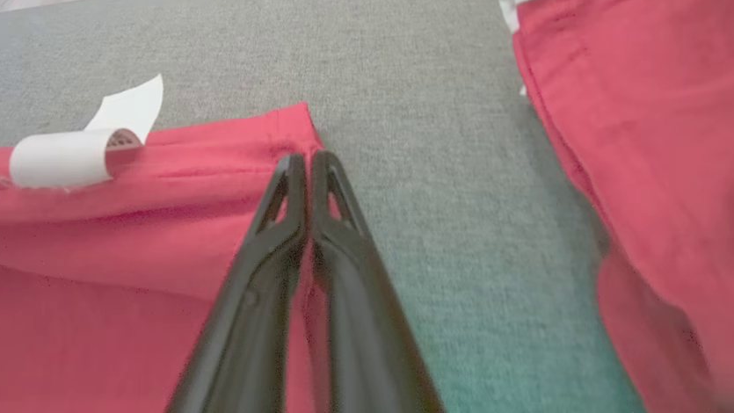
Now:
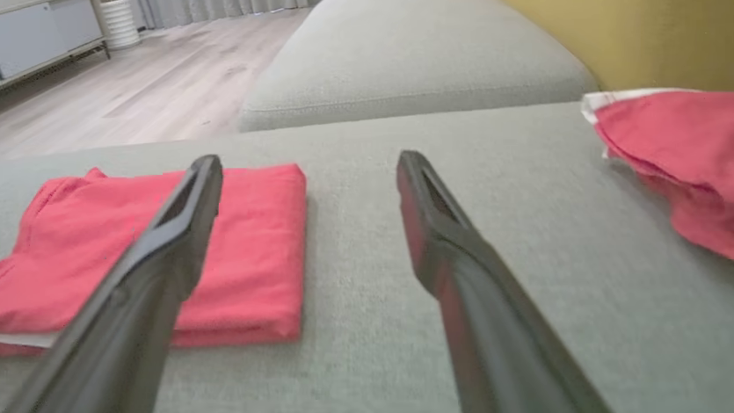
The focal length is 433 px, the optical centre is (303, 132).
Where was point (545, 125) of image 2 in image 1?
[457, 2]
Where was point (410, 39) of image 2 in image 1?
out of view
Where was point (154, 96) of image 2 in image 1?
out of view
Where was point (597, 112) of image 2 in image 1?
[522, 9]
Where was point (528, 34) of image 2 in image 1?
out of view
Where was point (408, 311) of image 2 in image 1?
out of view
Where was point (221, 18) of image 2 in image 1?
out of view
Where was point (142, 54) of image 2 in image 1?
out of view
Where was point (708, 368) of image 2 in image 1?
out of view
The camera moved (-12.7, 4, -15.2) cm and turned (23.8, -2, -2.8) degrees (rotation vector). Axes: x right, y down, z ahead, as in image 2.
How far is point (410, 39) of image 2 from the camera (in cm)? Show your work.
Same point in image 1: out of view, so can't triangulate
Estimated depth: about 76.2 cm
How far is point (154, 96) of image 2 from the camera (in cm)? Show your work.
Same point in image 1: out of view, so can't triangulate
Estimated depth: about 203.6 cm
